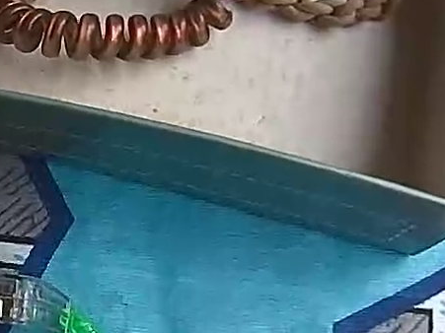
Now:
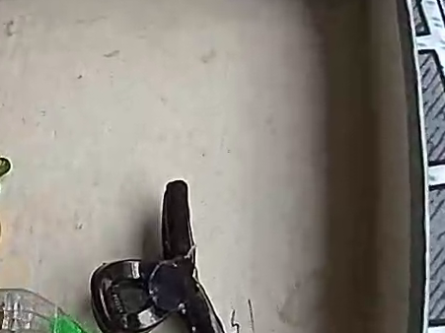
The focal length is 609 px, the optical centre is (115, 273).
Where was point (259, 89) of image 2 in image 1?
out of view
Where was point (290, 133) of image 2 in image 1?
out of view
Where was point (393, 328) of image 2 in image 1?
out of view
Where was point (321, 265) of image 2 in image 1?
out of view
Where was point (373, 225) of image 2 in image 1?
out of view
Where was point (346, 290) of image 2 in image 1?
out of view
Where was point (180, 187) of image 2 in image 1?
out of view
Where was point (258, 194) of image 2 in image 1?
out of view
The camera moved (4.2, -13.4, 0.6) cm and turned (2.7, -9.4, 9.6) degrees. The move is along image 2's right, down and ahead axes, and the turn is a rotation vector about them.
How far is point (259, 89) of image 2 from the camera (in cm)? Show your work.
Match in image 1: out of view, so can't triangulate
Depth ~ 14.8 cm
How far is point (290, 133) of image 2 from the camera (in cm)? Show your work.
Match in image 1: out of view, so can't triangulate
Depth ~ 14.4 cm
